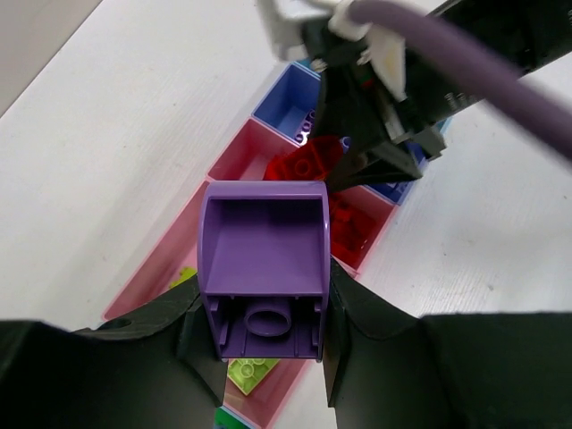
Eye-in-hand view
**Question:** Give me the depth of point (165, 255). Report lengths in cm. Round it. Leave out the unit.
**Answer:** 33

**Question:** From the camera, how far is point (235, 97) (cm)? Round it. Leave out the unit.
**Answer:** 42

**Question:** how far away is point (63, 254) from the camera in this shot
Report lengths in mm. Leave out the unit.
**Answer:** 365

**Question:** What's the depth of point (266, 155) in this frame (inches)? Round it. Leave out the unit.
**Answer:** 15

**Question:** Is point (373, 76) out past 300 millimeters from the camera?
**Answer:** No.

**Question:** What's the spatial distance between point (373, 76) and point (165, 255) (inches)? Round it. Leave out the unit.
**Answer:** 10

